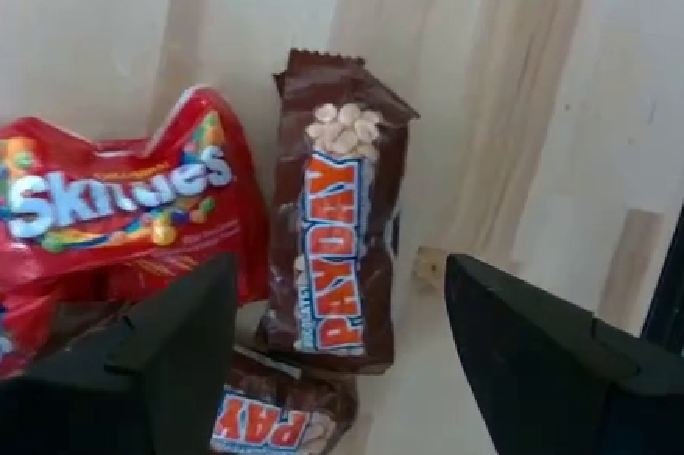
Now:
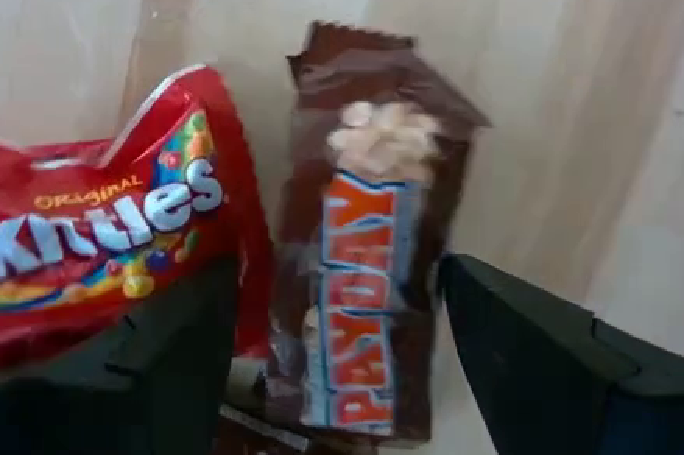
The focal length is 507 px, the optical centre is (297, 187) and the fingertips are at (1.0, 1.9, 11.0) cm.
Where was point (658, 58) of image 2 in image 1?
[547, 65]
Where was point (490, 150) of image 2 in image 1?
[421, 135]
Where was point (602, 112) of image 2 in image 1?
[508, 106]
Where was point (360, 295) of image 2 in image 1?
[334, 244]
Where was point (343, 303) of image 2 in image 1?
[322, 251]
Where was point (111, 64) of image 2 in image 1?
[142, 87]
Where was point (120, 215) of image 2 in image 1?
[153, 184]
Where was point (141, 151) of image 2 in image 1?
[171, 145]
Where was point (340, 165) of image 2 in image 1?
[315, 148]
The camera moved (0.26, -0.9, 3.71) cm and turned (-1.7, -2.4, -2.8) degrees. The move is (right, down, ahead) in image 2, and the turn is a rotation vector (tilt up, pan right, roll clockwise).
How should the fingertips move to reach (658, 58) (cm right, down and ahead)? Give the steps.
Match in image 1: (547, 65)
Lens distortion: small
With the camera's turn undone = (547, 65) rotated by (1.7, 2.4, 2.8) degrees = (582, 59)
Parallax in x = 582 - 658 = -76 px
Pixels from centre = 582 - 297 = 285 px
Depth = (focal length * move right - pixels from centre * move ahead) / parallax = (507 * 0.26 - 285 * 3.71) / (-76) = (131.82 - 1057.35) / (-76) = -925.53 / (-76) = 12.2 cm
Right of the camera = (x - centre x) * depth / focal length = (658 - 297) * 12.2 / 507 = 8.7 cm
Down from the camera = (y - centre y) * depth / focal length = (58 - 187) * 12.2 / 507 = -3.1 cm
Offset = (right, down, depth) - fingertips = (8.7, -3.1, 12.2) - (1.0, 1.9, 11.0) = (7.7, -5.0, 1.2) cm
Is that point where the fingertips would close? no
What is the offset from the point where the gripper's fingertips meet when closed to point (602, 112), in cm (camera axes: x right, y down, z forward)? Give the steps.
Match in image 1: (508, 106)
Lens distortion: small
With the camera's turn undone = (508, 106) rotated by (1.7, 2.4, 2.8) degrees = (539, 100)
Parallax in x = 539 - 602 = -63 px
Pixels from centre = 539 - 297 = 242 px
Depth = (focal length * move right - pixels from centre * move ahead) / parallax = (507 * 0.26 - 242 * 3.71) / (-63) = (131.82 - 897.82) / (-63) = -766 / (-63) = 12.2 cm
Right of the camera = (x - centre x) * depth / focal length = (602 - 297) * 12.2 / 507 = 7.3 cm
Down from the camera = (y - centre y) * depth / focal length = (112 - 187) * 12.2 / 507 = -1.8 cm
Offset = (right, down, depth) - fingertips = (7.3, -1.8, 12.2) - (1.0, 1.9, 11.0) = (6.3, -3.7, 1.2) cm
Is that point where the fingertips would close? no
